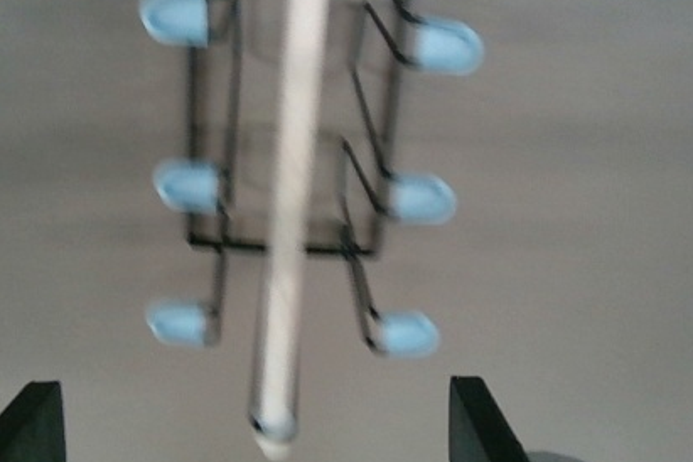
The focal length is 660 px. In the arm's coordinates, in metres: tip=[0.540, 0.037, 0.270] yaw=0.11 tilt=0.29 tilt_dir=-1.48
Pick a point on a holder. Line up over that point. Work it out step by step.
Holder: at (194, 96)
Where the gripper would land: (274, 204)
Gap right in the image ≈ -0.058 m
Gap up in the image ≈ -0.009 m, ignoring height (the point only appears above the landing spot because of the viewpoint)
Image right, in the arm's axes = (cos(yaw), sin(yaw)) = (cos(0.11), sin(0.11)) = (0.994, 0.110)
Image up, in the arm's axes = (-sin(yaw), cos(yaw)) = (-0.110, 0.994)
Move = gap right * image right + gap up * image up = -0.058 * (0.994, 0.110) + (-0.009) * (-0.110, 0.994) = (-0.057, -0.015) m
New position = tip + move = (0.540, 0.037) + (-0.057, -0.015) = (0.483, 0.022) m
Distance to move = sqrt((-0.057)^2 + (-0.015)^2) = 0.059 m
Lined up before moving (within 0.02 m)? 0.059 >= 0.02, so no
